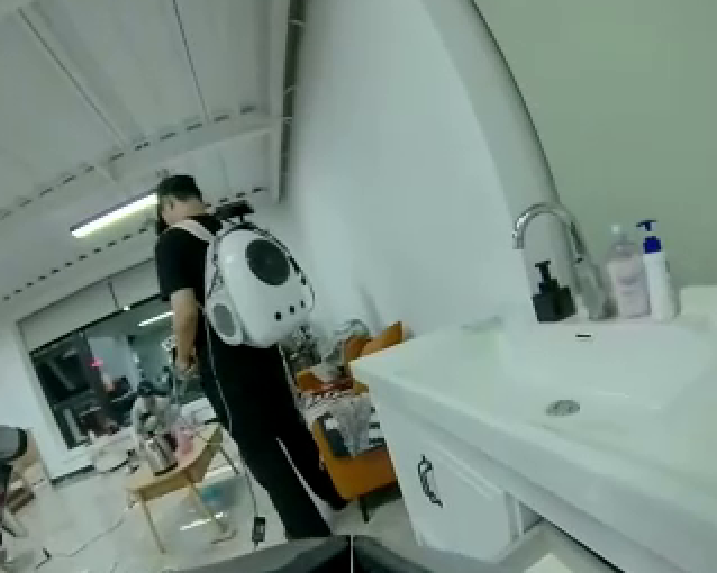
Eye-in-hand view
<question>How much more depth does point (592, 241) have than point (565, 295) in m? Digits only.</question>
<answer>0.14</answer>
<question>Please tell me the depth of point (374, 508) as seen from the camera. In m, please. Digits only.</question>
<answer>1.36</answer>
<question>How far off is point (354, 282) from whoever took this picture in m? Digits only.</question>
<answer>2.67</answer>
<question>Camera distance of point (380, 484) in m? Digits only.</question>
<answer>1.31</answer>
<question>Less than 2 m from the camera: is that where point (46, 464) is? Reply YES or NO.</question>
<answer>NO</answer>
<question>How far back from the lens is point (66, 419) in m? Digits only.</question>
<answer>3.39</answer>
